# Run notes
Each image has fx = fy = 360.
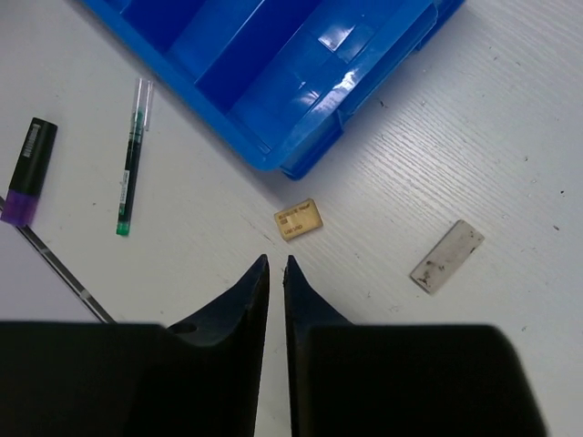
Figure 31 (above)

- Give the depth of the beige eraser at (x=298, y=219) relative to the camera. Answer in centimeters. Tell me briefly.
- Somewhere near 27.6 cm.
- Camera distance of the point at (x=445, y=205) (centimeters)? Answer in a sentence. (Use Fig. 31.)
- Its depth is about 26.2 cm.
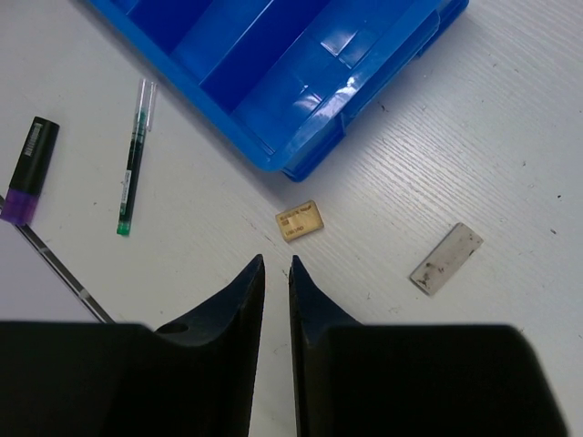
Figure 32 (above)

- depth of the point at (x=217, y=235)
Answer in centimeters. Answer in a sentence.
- The depth is 30.6 cm.
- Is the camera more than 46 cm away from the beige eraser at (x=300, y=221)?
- no
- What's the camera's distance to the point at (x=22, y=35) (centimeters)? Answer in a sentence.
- The depth is 36.0 cm.
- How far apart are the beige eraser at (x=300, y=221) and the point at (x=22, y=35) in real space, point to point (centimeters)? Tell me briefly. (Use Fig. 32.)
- roughly 34.9 cm
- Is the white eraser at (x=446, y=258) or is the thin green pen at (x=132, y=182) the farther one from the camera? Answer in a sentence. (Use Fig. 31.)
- The thin green pen is the farther one.
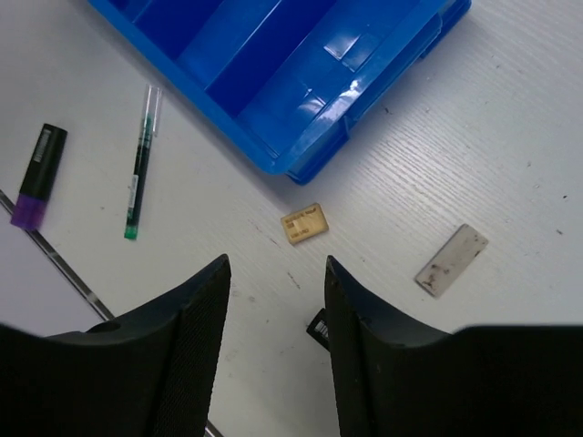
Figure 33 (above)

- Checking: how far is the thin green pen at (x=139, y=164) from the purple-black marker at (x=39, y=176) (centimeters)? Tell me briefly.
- Close to 10.9 cm.
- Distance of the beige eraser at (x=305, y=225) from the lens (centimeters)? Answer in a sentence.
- Its depth is about 28.0 cm.
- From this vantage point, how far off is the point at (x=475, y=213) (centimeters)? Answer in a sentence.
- It's 26.1 cm away.
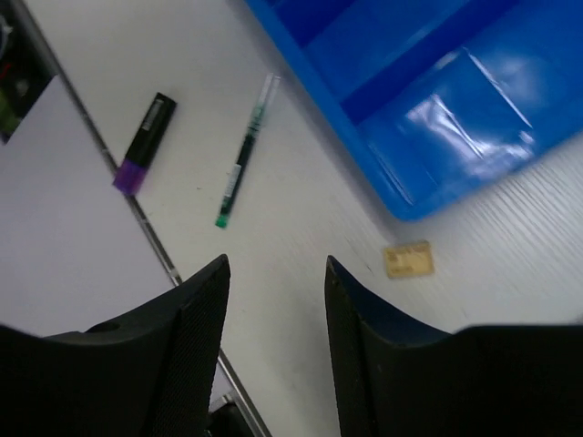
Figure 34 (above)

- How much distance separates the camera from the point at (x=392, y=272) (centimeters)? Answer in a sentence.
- The camera is 25.9 cm from the point at (x=392, y=272).
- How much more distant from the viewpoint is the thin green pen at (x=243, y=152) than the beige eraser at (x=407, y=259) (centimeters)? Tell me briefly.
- About 5.9 cm further away.
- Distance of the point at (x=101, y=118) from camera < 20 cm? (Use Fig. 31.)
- no
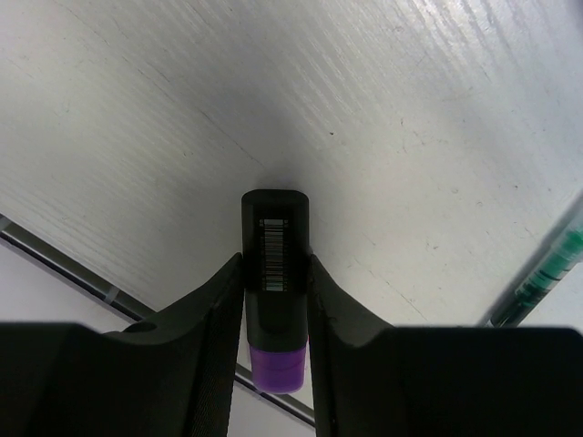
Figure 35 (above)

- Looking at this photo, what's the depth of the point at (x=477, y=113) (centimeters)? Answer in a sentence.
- It's 11.2 cm away.
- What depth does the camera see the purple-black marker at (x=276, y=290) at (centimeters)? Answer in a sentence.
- I'd say 13.7 cm.
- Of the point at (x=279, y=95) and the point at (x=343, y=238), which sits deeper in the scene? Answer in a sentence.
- The more distant is the point at (x=343, y=238).
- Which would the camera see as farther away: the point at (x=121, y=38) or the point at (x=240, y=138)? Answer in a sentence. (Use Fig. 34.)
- The more distant is the point at (x=121, y=38).
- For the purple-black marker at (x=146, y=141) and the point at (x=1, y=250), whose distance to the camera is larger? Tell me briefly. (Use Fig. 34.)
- Looks like the point at (x=1, y=250).
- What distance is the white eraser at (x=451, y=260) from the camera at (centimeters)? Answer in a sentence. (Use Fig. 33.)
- I'd say 25.4 cm.
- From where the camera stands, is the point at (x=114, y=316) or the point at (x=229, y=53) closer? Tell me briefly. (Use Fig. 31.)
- The point at (x=229, y=53), by the look of it.
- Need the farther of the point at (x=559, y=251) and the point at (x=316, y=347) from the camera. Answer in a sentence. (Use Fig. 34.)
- The point at (x=316, y=347) is deeper.
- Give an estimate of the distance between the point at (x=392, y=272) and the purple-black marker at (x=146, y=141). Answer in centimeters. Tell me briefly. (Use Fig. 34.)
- Around 26.0 cm.
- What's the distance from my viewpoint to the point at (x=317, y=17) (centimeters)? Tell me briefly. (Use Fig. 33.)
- Somewhere near 28.3 cm.
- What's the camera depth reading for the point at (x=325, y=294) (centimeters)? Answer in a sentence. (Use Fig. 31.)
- I'd say 28.2 cm.
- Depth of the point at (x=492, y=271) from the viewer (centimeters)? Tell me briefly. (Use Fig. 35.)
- Somewhere near 14.7 cm.
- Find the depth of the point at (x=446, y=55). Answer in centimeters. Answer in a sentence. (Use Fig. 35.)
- The depth is 10.4 cm.
